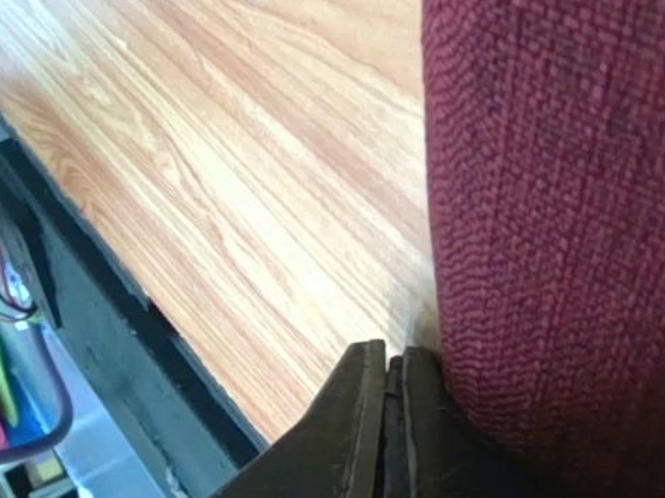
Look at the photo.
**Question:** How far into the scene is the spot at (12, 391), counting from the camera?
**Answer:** About 967 mm.

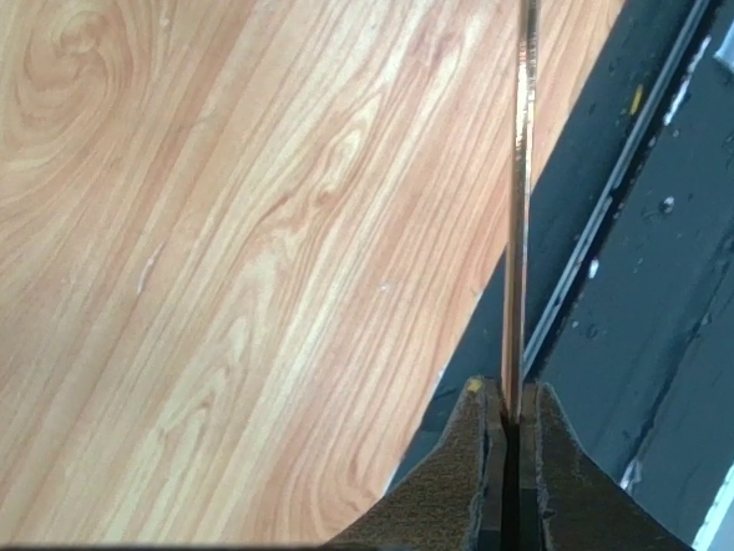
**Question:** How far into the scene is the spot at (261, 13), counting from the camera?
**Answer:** About 291 mm.

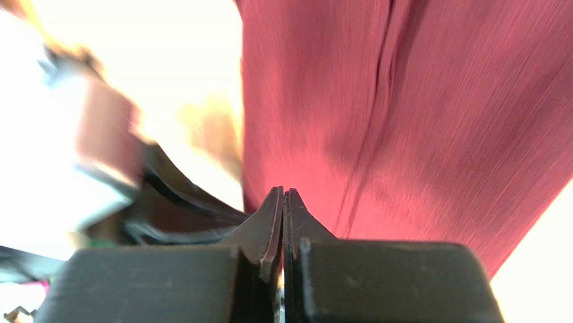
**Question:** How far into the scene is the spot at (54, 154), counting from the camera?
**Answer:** About 86 mm.

